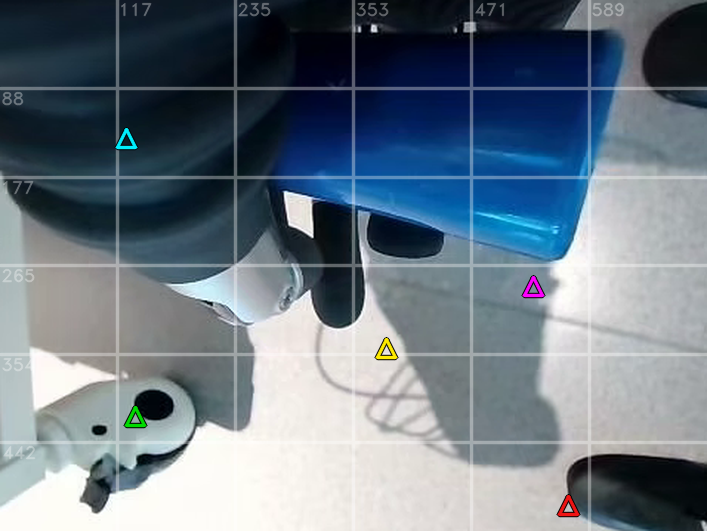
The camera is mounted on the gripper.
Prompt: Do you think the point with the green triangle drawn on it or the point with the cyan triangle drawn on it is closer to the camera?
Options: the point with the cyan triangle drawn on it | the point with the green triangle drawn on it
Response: the point with the cyan triangle drawn on it

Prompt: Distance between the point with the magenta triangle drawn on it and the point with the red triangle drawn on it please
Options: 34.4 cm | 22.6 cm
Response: 22.6 cm

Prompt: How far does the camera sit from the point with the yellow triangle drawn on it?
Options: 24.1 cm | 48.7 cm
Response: 48.7 cm

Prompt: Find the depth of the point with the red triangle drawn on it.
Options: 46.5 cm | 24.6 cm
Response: 46.5 cm

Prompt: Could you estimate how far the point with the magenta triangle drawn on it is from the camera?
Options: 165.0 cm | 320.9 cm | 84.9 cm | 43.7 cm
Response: 43.7 cm

